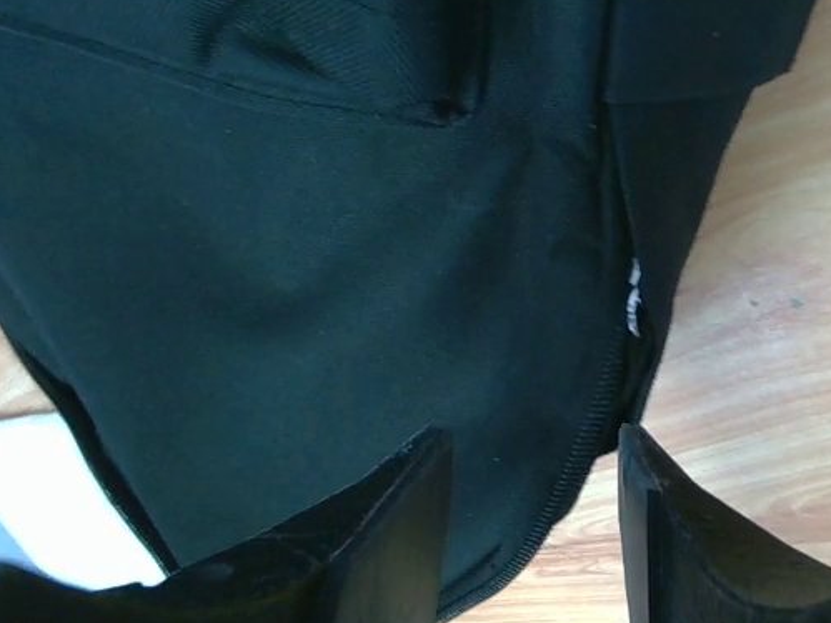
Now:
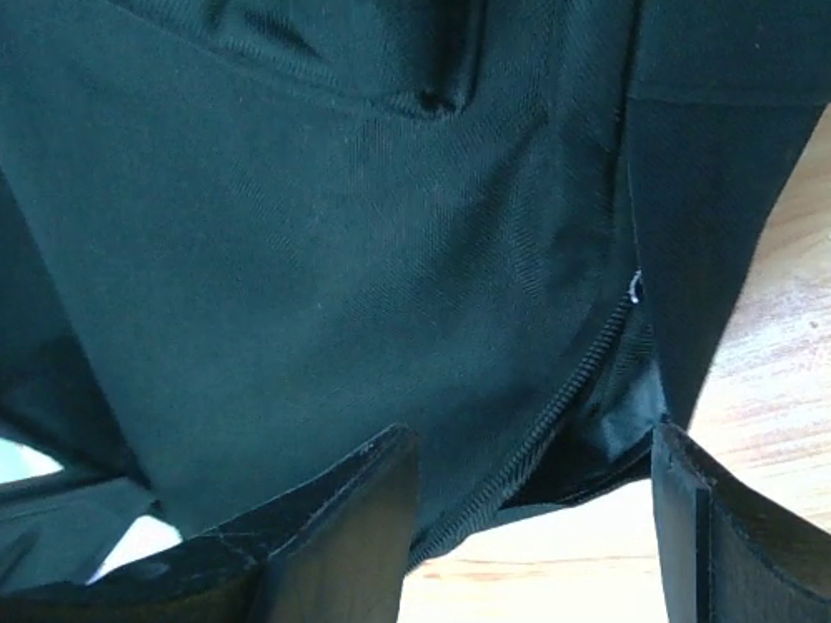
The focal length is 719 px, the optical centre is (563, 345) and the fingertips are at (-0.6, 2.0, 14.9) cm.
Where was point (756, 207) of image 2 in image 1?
[699, 194]
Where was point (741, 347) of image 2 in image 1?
[686, 328]
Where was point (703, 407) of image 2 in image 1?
[656, 391]
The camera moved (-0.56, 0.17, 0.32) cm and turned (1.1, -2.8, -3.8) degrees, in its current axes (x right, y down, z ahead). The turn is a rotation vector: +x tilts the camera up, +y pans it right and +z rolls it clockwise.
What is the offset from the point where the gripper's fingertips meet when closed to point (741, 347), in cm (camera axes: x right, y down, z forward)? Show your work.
In image 1: (686, 328)
Lens distortion: small
With the camera's turn undone = (686, 328) rotated by (-1.1, 2.8, 3.8) degrees = (723, 351)
Parallax in x = 723 − 741 = -18 px
Pixels from centre = 723 − 563 = 160 px
Depth = (focal length × move right − pixels from centre × move ahead) / parallax = (719 × (-0.56) − 160 × 0.32) / (-18) = (-402.64 − 51.2) / (-18) = -453.84 / (-18) = 25.2 cm
Right of the camera = (x − centre x) × depth / focal length = (741 − 563) × 25.2 / 719 = 6.2 cm
Down from the camera = (y − centre y) × depth / focal length = (347 − 345) × 25.2 / 719 = 0.1 cm
From the fingertips = (right, down, depth) − fingertips = (6.2, 0.1, 25.2) − (-0.6, 2.0, 14.9) = (6.8, -1.9, 10.3) cm
Between the fingers? no
